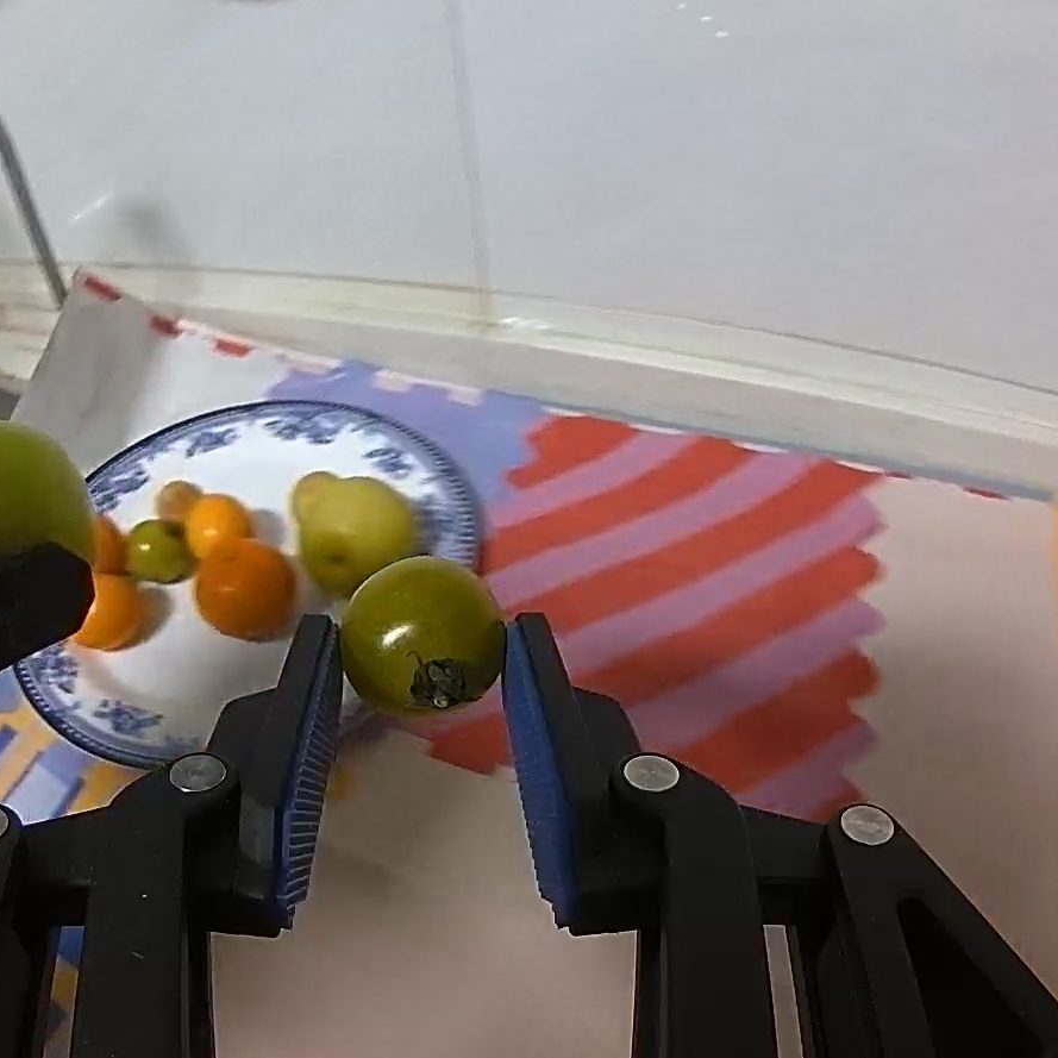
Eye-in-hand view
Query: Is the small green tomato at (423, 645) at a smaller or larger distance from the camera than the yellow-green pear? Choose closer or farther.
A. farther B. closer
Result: B. closer
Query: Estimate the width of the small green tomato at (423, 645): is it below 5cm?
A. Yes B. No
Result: A. Yes
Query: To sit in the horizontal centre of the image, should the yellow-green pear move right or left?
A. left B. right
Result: B. right
